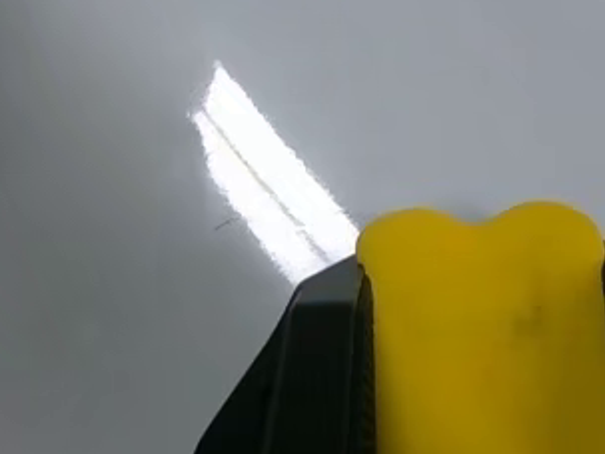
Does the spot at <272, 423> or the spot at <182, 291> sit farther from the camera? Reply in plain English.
I'd go with the spot at <182, 291>.

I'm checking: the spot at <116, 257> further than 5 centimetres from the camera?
Yes

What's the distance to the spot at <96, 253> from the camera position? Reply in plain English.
I'd say 11.8 centimetres.

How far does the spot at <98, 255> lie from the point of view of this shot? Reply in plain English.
About 11.7 centimetres from the camera.

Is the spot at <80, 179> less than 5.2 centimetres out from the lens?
No

